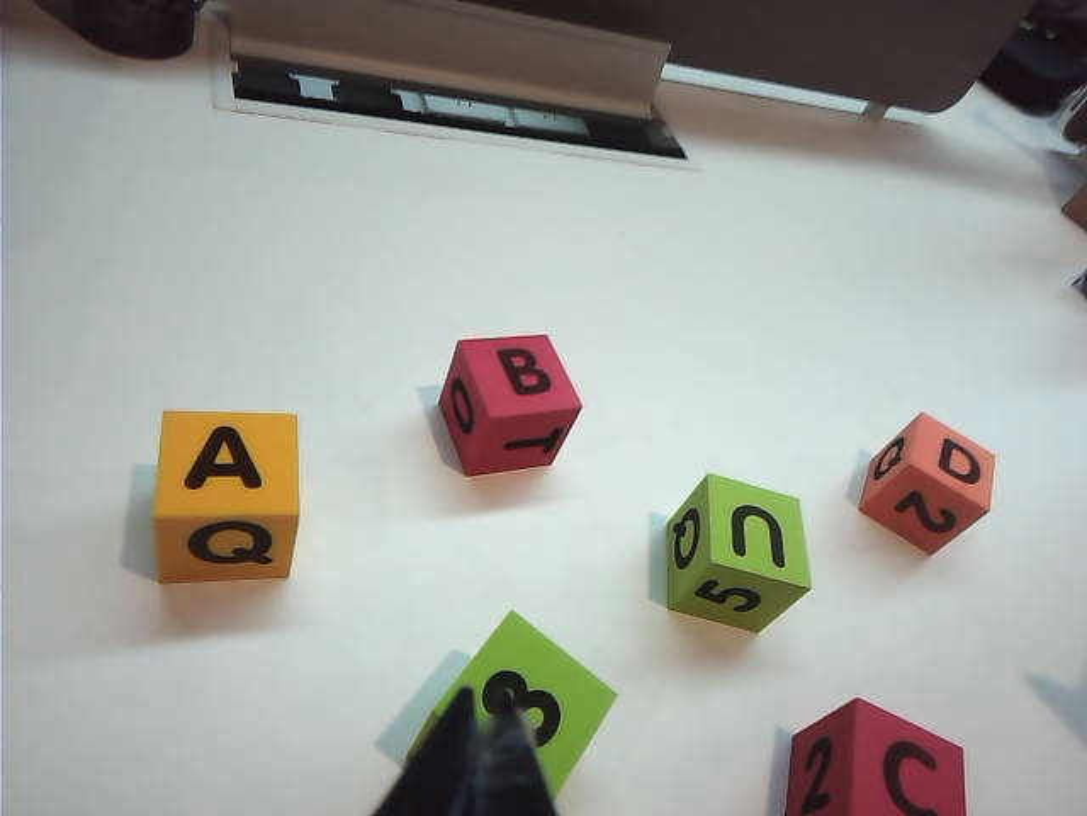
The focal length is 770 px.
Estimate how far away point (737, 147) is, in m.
0.744
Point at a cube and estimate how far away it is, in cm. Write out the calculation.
Pixel: (737, 553)
Opposite edges: (666, 534), (809, 573)
Span in the image = sqrt((809 - 666)**2 + (573 - 534)**2) = 148 px
True span ~ 7.5 cm
Depth = focal length * true span / span in the image = 770 * 7.5 / 148 = 39.0 cm
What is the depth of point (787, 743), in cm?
35.7
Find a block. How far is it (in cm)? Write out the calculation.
Pixel: (228, 466)
Opposite edges: (225, 413), (225, 578)
Span in the image = 578 - 413 = 165 px
True span ~ 6.8 cm
Depth = focal length * true span / span in the image = 770 * 6.8 / 165 = 31.7 cm
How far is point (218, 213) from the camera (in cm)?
46.0
